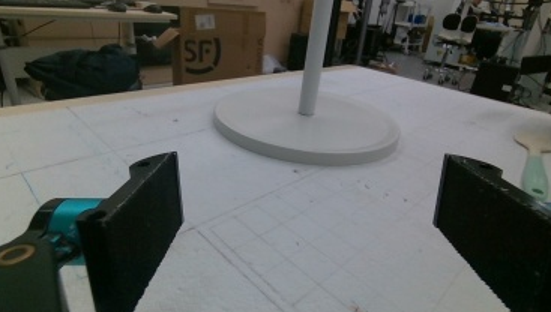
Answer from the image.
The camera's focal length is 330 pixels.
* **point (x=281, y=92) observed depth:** 44.8 cm
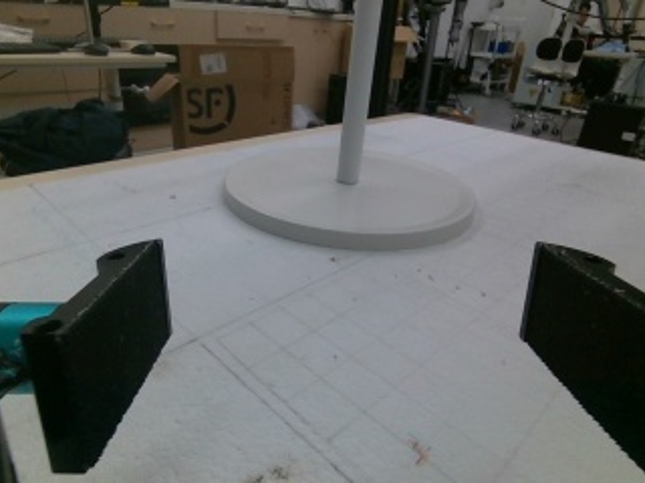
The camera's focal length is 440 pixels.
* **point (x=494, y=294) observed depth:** 25.5 cm
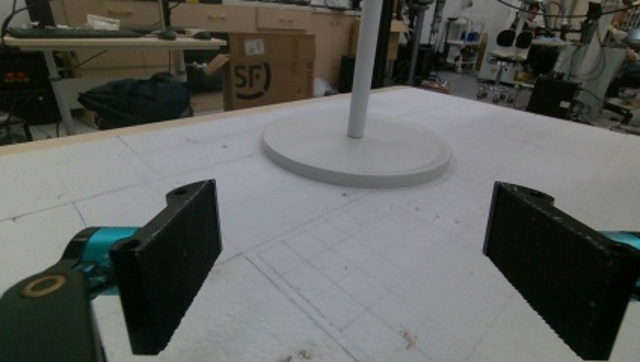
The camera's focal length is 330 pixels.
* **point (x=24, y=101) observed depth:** 188.1 cm
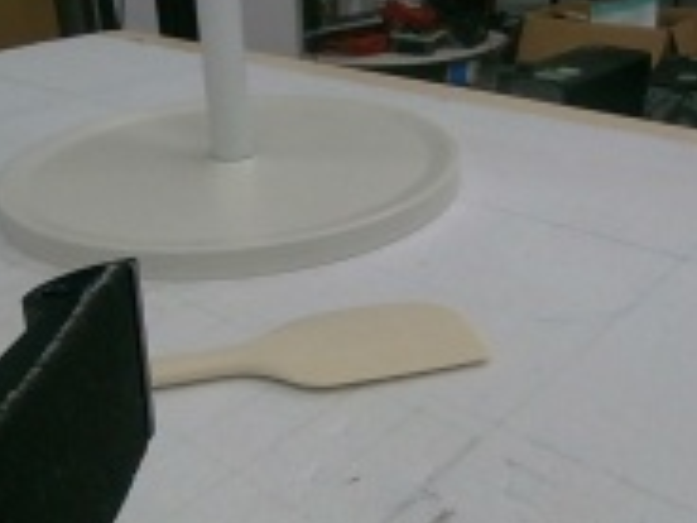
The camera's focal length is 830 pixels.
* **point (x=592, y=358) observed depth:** 24.2 cm
